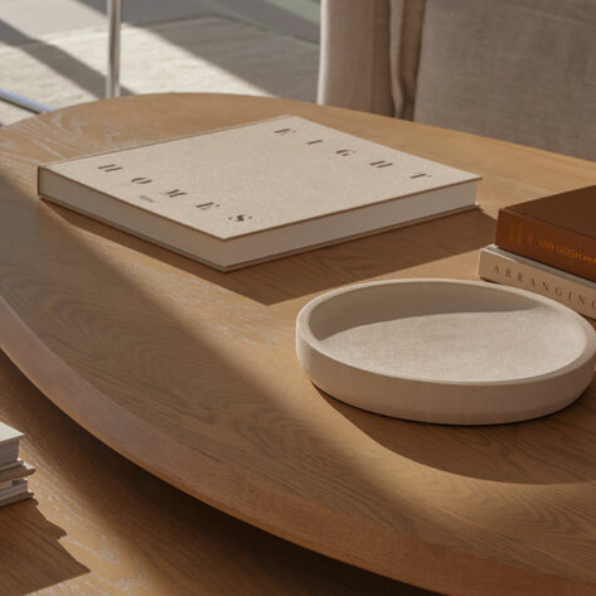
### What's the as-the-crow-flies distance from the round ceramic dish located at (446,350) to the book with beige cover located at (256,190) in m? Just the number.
0.37

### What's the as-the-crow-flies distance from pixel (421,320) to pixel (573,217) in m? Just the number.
0.18

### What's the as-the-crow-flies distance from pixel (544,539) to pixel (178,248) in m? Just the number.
0.58

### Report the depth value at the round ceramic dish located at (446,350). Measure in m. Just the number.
1.96

